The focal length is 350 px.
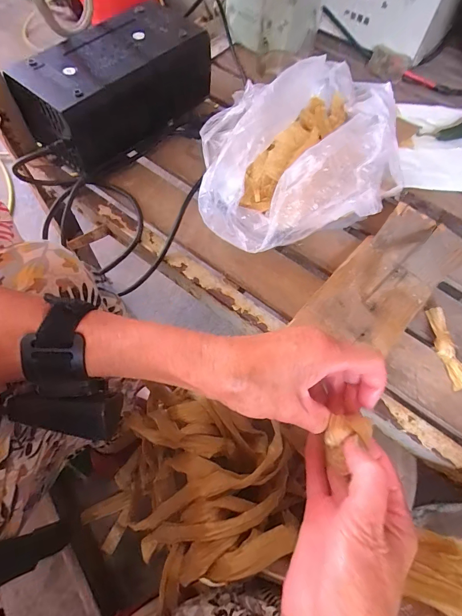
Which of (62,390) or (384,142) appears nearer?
(62,390)

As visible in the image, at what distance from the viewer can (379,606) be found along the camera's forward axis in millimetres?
165

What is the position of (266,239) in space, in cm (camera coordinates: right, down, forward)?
(3.6, -6.8, 34.8)

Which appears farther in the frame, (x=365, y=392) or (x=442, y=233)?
(x=442, y=233)

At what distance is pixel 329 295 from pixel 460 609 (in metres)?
0.24

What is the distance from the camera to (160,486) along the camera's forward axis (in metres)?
0.44

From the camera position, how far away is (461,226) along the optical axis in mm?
289

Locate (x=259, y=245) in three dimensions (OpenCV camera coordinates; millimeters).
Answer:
(29, -62, 349)

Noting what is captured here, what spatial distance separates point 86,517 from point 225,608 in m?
0.36

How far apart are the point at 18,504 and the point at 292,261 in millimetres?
330

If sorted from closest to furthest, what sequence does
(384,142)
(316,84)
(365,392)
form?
(365,392) < (384,142) < (316,84)

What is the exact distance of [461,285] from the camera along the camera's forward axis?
37.4 cm

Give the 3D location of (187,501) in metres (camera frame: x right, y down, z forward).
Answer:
(-0.046, 0.206, 0.372)

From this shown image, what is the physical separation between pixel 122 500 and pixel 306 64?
0.68m

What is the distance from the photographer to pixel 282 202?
34.6 centimetres

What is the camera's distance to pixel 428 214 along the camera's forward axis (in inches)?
11.75

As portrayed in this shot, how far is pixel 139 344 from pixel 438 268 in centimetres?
27.6

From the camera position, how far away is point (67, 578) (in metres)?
0.53

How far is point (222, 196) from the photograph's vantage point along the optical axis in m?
0.38

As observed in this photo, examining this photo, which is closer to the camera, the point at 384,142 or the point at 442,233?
the point at 442,233

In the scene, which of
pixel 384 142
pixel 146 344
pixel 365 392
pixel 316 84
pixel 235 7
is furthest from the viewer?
pixel 235 7

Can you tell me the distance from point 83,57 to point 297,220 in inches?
11.48

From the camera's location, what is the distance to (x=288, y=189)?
1.139 ft
